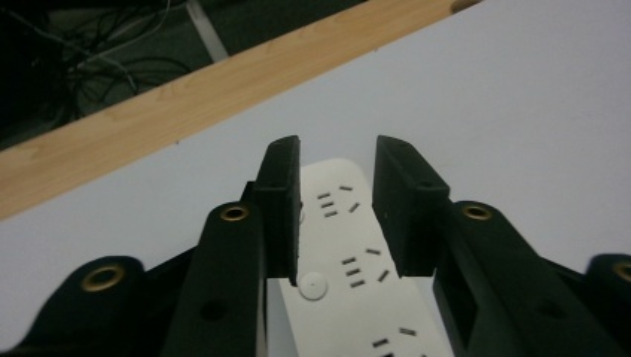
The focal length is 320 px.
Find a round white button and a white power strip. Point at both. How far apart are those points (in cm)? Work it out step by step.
Round white button: at (311, 286), depth ≈ 17.0 cm
White power strip: at (360, 316), depth ≈ 16.3 cm
Difference in the image plane ≈ 2.8 cm
Depth difference = 17.0 − 16.3 = 0.7 cm
Straight-line distance = √(difference in the image plane² + depth difference²) = √(2.8² + 0.7²) = 2.9 cm
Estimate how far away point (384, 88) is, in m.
0.288
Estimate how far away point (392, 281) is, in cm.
17.0
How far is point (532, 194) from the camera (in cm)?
22.5
